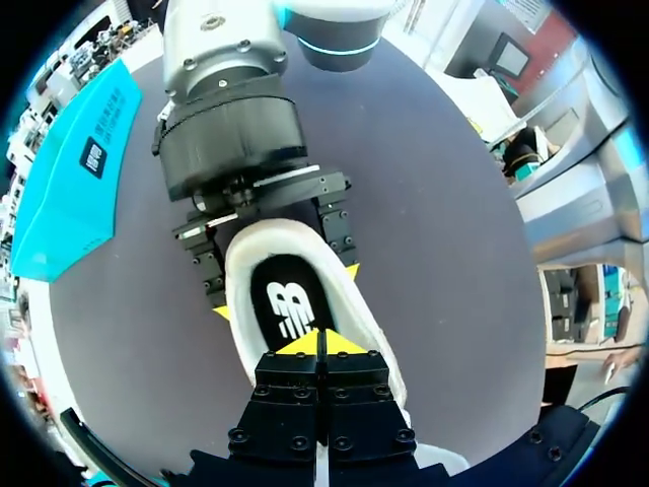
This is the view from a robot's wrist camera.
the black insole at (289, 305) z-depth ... 6 inches
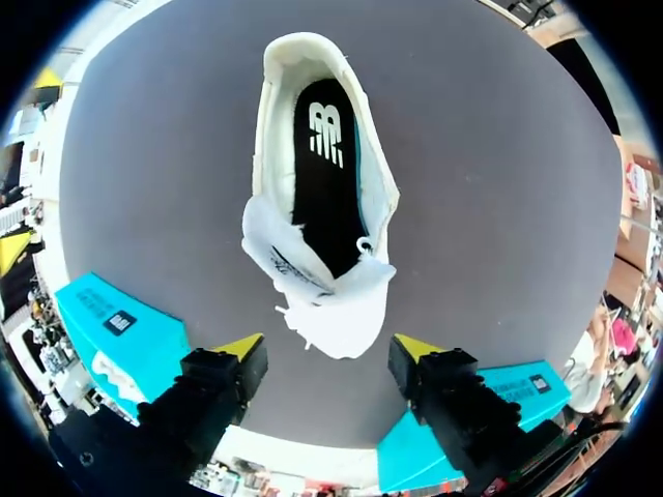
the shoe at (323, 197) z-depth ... 7 inches
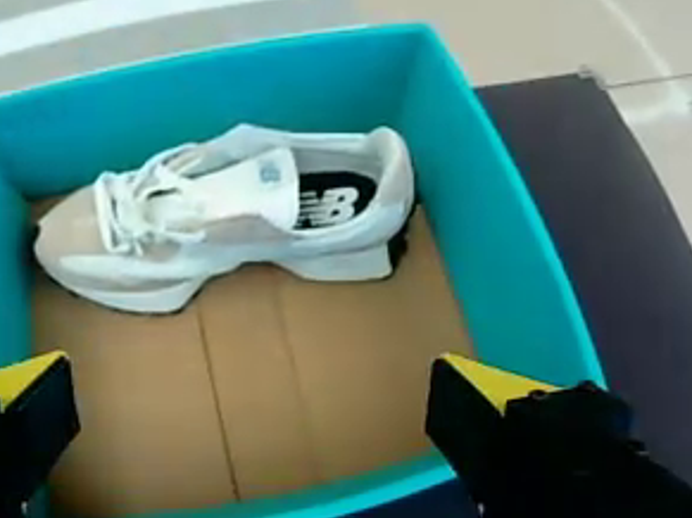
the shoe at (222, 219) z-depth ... 12 inches
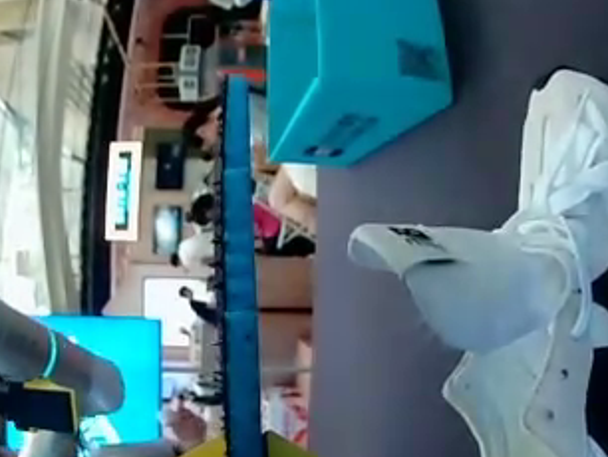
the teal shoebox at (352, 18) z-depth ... 15 inches
